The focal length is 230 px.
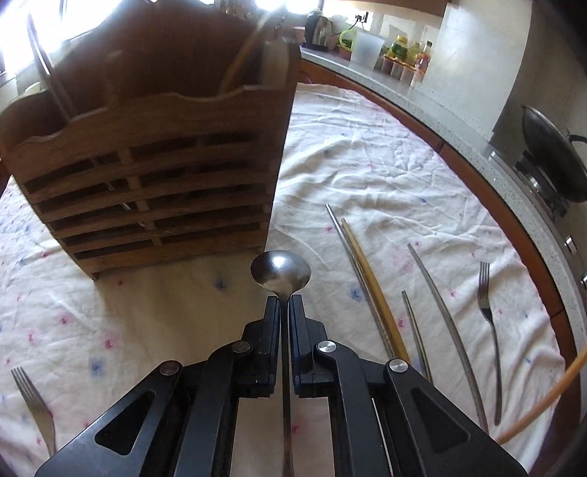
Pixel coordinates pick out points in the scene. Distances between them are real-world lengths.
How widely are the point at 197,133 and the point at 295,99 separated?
371 millimetres

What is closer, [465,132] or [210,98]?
[210,98]

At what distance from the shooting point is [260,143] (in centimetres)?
10.1

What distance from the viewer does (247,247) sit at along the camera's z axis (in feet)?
0.53

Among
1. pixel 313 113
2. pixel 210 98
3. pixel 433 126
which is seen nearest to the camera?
pixel 210 98

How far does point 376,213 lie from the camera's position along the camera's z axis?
0.22 m

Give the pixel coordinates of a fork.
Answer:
[485,302]

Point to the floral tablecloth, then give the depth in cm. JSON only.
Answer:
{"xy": [387, 172], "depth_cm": 28.1}

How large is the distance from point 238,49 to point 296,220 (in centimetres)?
14.1

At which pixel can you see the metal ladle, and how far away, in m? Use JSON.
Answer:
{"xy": [281, 273], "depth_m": 0.122}

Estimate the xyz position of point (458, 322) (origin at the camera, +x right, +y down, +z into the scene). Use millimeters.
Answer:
(150, 74, 161)

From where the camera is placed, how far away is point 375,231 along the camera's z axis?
20.8cm

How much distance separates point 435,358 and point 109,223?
0.782 ft

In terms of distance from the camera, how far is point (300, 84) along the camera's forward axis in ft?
1.34

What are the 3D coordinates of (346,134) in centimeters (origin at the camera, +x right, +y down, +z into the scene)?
(8.3, -16.1, 32.9)

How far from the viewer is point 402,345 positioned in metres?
0.14

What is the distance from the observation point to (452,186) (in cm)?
30.5

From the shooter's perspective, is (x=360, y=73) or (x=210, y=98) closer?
(x=210, y=98)

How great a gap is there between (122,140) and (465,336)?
272 millimetres

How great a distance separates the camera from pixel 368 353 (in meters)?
0.14

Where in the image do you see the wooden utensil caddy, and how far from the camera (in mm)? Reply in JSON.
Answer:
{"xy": [149, 176], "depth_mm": 92}
